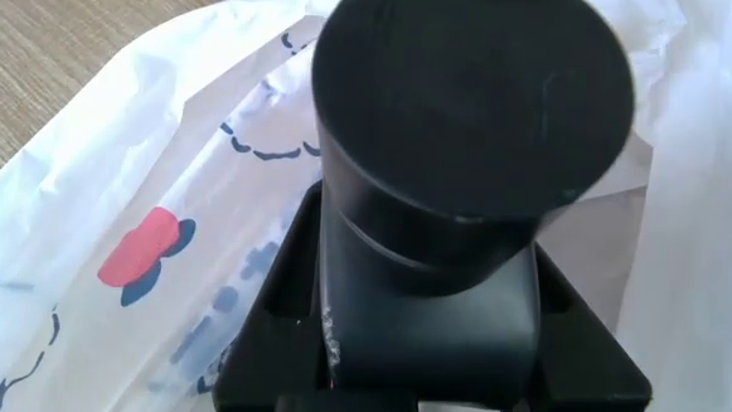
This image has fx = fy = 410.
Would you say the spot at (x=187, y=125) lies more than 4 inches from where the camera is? yes
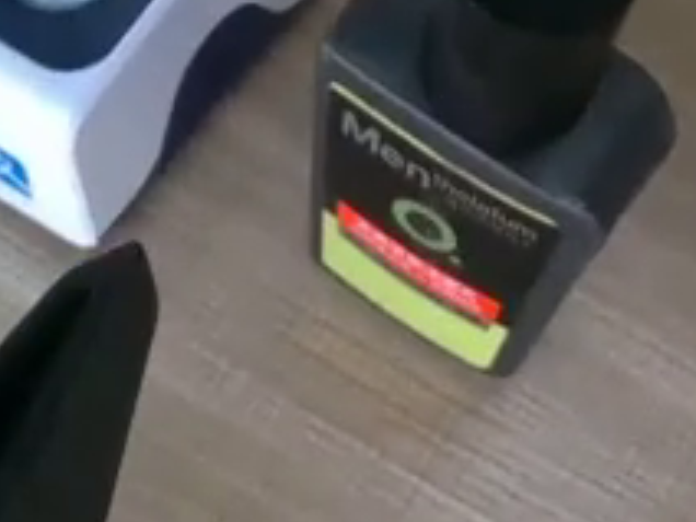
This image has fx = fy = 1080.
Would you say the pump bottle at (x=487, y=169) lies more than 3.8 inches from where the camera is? yes
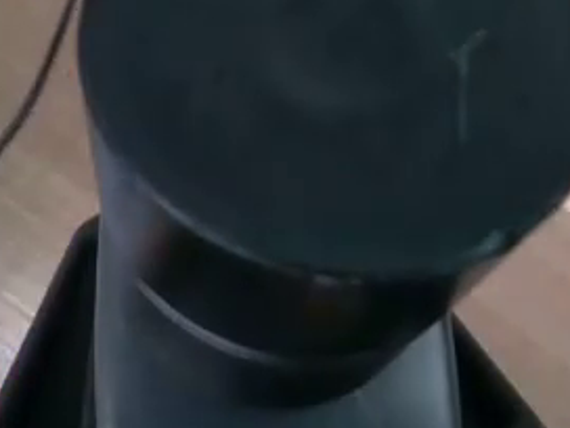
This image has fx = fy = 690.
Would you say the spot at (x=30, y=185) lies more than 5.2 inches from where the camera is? yes
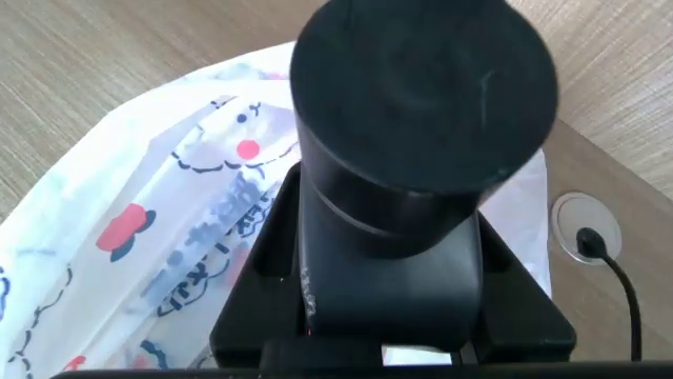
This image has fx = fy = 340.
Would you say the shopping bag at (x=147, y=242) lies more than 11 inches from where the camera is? no
